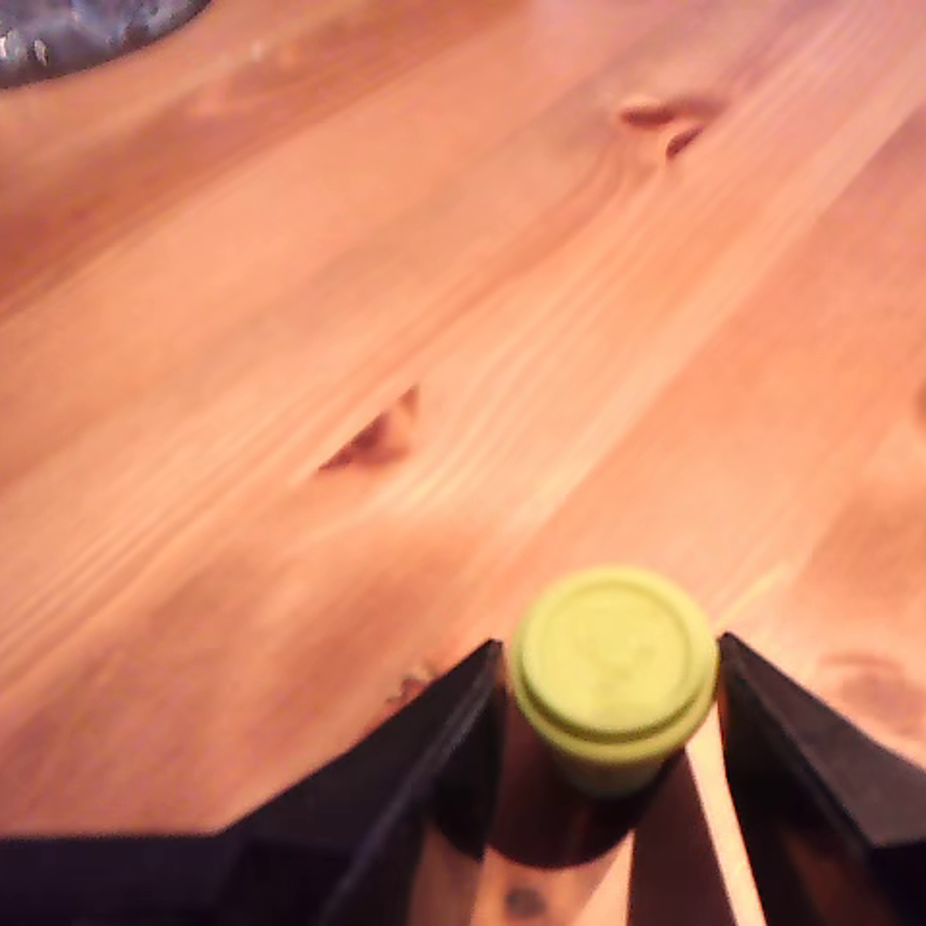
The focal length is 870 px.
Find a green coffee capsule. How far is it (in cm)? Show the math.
Pixel: (614, 674)
Endpoints: (538, 598), (684, 744)
Span in pixels = sqrt((684 - 538)^2 + (744 - 598)^2) = 206 px
Real span ≈ 3.1 cm
Depth = focal length * real span / span in pixels = 870 * 3.1 / 206 = 13.1 cm
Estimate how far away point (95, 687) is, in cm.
15.4
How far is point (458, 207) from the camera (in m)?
0.245
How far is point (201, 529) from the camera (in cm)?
17.5
